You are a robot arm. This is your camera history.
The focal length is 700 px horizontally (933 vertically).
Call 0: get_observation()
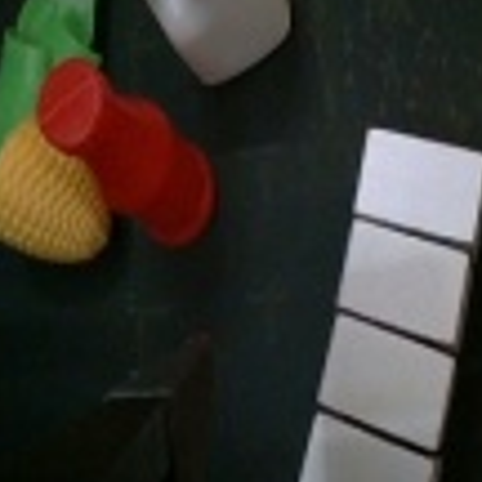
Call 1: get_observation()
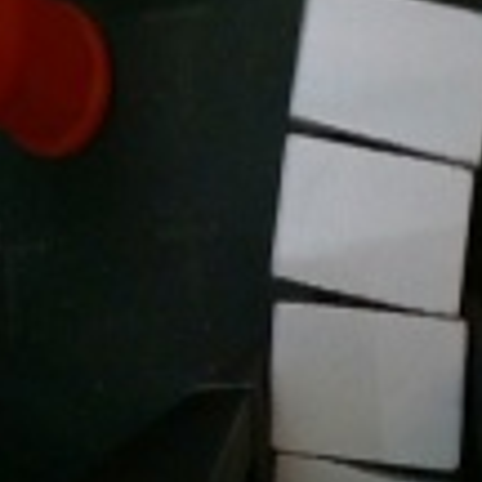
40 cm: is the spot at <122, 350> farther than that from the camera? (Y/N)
N
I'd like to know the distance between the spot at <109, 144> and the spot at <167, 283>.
3.0 cm
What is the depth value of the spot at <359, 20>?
12.8 cm
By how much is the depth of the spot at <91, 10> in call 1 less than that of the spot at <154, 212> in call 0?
4.9 cm
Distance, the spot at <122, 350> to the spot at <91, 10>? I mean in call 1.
6.5 cm
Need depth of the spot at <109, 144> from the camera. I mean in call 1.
18.2 cm
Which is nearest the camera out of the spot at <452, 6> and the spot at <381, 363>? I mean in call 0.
the spot at <381, 363>
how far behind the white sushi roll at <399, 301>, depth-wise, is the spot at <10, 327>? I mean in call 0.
8.2 cm
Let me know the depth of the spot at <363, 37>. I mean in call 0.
25.1 cm
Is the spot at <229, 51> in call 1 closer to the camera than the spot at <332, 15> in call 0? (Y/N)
Y
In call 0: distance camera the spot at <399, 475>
19.1 cm
